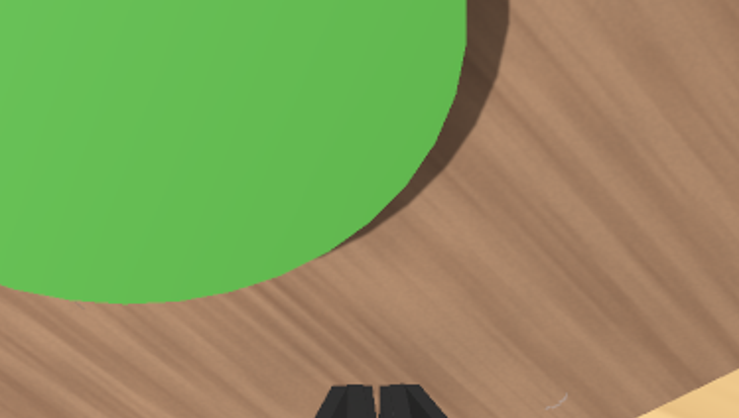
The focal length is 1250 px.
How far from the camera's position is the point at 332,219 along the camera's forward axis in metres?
0.171

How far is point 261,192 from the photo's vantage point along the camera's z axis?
167 millimetres

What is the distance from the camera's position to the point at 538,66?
0.525ft

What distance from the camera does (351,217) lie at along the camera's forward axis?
0.170 m

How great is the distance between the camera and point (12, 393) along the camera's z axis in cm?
19.8

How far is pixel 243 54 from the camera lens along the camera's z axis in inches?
6.00

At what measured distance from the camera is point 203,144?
0.161m
